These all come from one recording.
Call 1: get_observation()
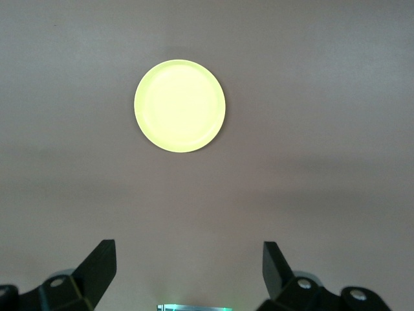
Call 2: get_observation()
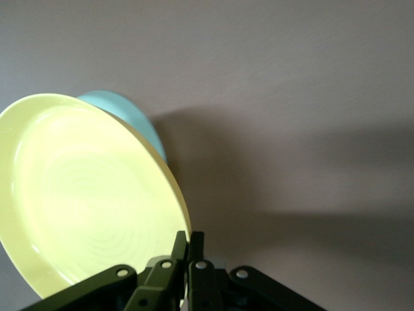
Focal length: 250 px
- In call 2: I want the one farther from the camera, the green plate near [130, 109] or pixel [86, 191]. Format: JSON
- {"value": "green plate near [130, 109]"}
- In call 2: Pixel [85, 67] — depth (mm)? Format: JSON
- {"value_mm": 280}
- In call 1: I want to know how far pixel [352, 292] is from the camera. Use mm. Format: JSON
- {"value_mm": 98}
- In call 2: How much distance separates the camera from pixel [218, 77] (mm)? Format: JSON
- {"value_mm": 215}
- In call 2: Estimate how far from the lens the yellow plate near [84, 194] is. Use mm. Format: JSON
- {"value_mm": 195}
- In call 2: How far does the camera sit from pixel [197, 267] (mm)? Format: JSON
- {"value_mm": 115}
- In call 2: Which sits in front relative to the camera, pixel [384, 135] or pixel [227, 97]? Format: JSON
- {"value": "pixel [384, 135]"}
